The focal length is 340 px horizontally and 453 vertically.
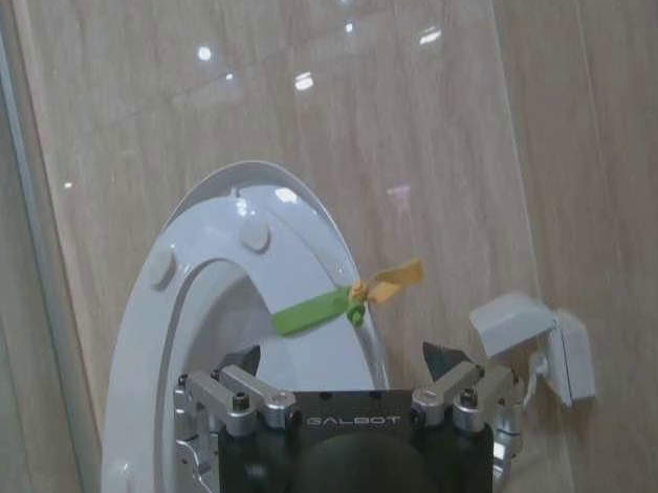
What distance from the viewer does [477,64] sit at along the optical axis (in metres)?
0.622

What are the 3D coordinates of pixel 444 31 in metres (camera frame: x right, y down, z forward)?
(0.218, -0.303, 0.635)

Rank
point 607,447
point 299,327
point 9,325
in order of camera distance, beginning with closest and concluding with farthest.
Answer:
point 299,327 < point 607,447 < point 9,325

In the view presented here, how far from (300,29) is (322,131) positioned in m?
0.166

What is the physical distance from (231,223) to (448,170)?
413 mm

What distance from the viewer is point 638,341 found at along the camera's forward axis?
1.407ft

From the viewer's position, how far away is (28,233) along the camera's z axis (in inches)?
30.11

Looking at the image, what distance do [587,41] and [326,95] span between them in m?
0.416

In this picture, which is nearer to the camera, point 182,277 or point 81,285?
point 182,277

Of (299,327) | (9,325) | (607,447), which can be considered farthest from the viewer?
(9,325)

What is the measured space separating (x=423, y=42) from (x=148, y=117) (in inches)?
23.64

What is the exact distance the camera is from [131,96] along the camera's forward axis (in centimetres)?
77.0

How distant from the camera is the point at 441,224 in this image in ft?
2.043

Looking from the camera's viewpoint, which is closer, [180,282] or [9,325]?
[180,282]

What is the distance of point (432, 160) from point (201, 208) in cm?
41.8

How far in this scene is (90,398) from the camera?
763 mm

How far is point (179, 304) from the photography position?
420mm

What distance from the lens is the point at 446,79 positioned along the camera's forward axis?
63.1 cm

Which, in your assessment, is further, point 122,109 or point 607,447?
point 122,109

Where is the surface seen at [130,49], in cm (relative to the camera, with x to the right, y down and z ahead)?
(-45.4, -33.8, 77.3)

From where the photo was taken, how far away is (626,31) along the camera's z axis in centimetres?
38.6

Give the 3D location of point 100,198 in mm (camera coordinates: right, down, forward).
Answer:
(-530, -84, 781)

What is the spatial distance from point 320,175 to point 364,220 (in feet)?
0.362
